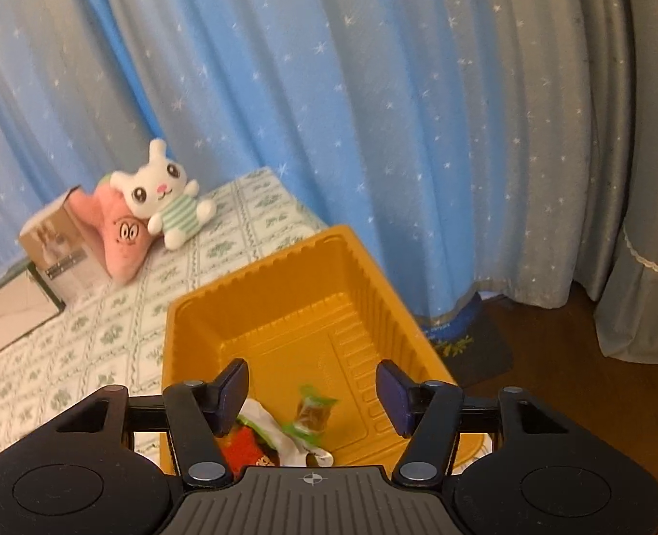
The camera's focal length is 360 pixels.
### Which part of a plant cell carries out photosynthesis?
The chloroplast

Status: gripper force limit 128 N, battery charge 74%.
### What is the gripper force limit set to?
128 N

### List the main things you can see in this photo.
Curtains, patterned tablecloth, two plush toys, a box, a plastic tray with wrapped items, a black gripper

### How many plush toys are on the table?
There are two plush toys on the table.

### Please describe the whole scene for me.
A black two-fingered gripper is held over an orange-yellow plastic tray with a few small wrapped items in it. The tray is on a table covered with a patterned cloth, and two plush toys lean together near a box. Blue and grey curtains with white stars hang behind the table, and a dark brown floor shows on the right.

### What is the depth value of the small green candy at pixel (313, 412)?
27.8 centimeters

